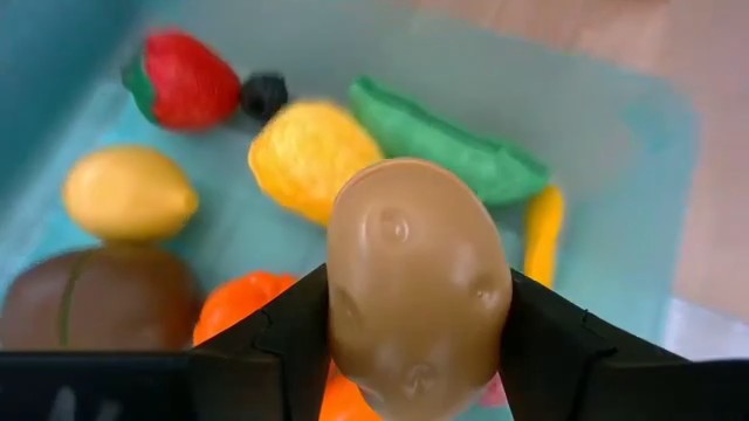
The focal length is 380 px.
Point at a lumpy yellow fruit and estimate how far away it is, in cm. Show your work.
Position in the image: (310, 152)
Edges: (275, 201), (347, 112)
Span in pixels = √((347 - 275)² + (201 - 112)²) = 114 px
Actual span ≈ 4.4 cm
Depth = focal length · actual span / span in pixels = 380 · 4.4 / 114 = 14.7 cm
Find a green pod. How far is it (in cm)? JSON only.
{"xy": [451, 146], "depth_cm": 16.2}
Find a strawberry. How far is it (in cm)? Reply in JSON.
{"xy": [181, 80], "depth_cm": 16.1}
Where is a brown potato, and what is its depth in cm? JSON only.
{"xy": [416, 281], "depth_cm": 7.4}
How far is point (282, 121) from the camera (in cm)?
14.1
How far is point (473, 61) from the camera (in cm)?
21.5
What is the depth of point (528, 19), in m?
0.224
